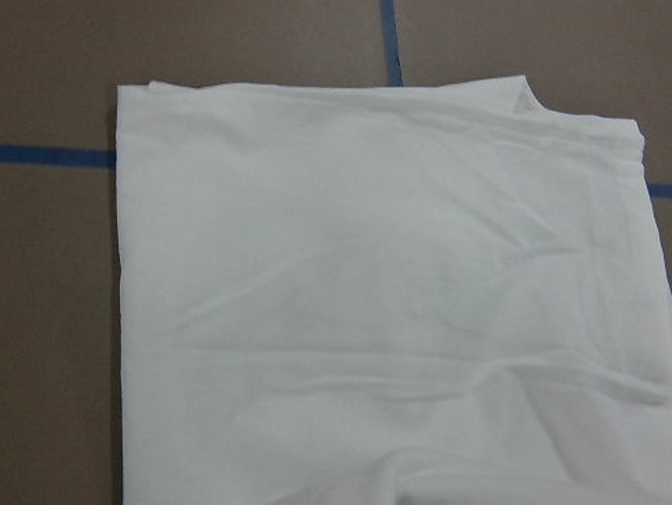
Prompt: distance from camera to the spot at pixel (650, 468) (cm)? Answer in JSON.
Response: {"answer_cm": 37.6}

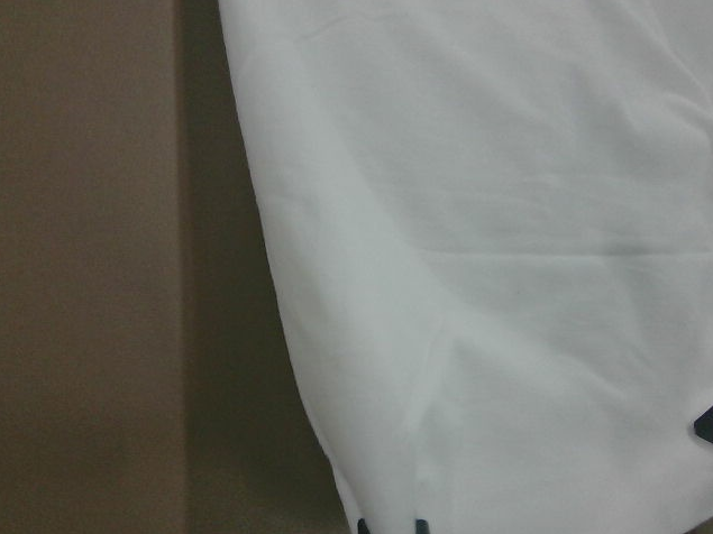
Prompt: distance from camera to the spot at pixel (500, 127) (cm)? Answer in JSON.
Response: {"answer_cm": 24.6}

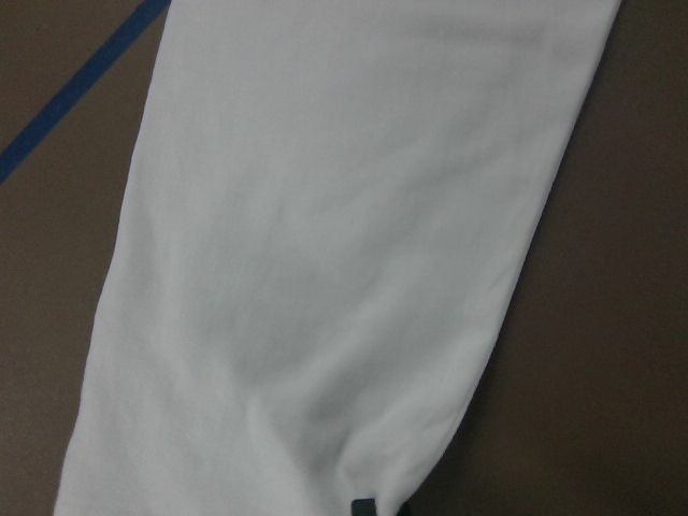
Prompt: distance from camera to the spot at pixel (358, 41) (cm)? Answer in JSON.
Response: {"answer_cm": 18.9}

